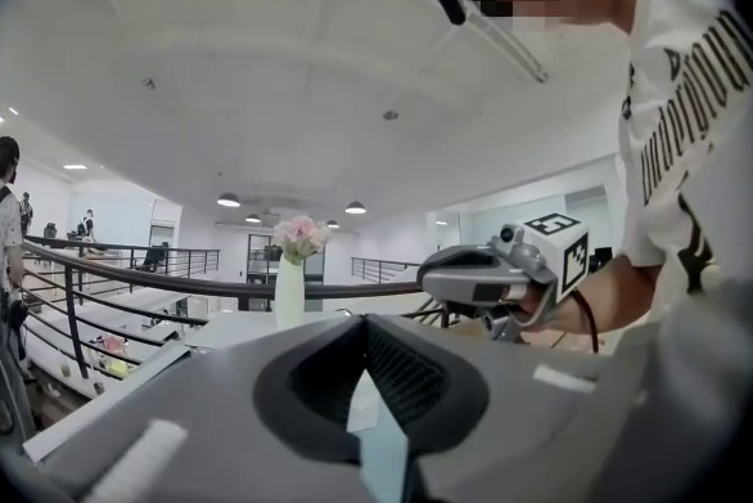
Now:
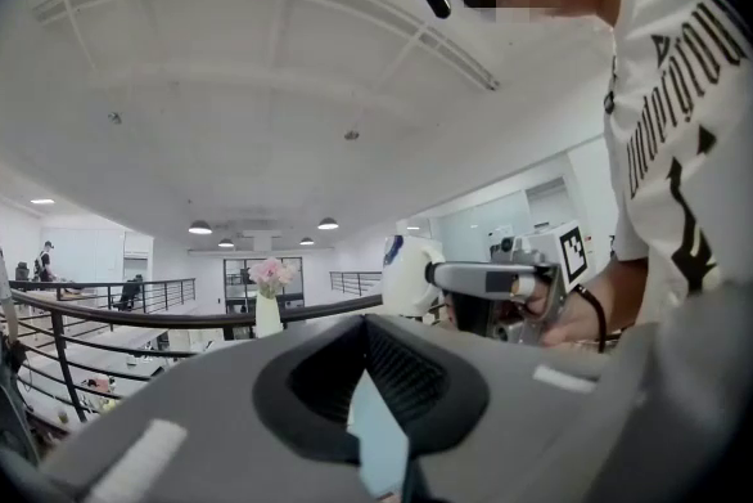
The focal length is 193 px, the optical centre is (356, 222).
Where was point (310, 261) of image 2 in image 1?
[333, 245]
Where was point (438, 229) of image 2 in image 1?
[469, 227]
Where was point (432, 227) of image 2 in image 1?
[462, 223]
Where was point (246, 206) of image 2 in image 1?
[275, 183]
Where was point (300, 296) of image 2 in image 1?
[319, 278]
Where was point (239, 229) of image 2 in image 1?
[267, 206]
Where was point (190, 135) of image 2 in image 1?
[225, 107]
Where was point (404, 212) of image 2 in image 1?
[435, 204]
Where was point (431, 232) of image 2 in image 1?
[460, 229]
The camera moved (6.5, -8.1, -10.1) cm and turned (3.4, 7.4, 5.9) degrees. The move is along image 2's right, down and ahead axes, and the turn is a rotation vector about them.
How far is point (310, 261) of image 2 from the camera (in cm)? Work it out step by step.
Same point in image 1: (333, 245)
Lens distortion: small
Corrected for the turn = (333, 245) rotated by (-3.4, -7.4, -5.9) degrees = (310, 261)
Disparity in x = 310 - 310 = 0 px, too small to triangulate
Depth by eye ≈ 722.3 cm
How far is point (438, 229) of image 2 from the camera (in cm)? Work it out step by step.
Same point in image 1: (469, 227)
Lens distortion: too large to triangulate
Depth by eye ≈ 527.3 cm
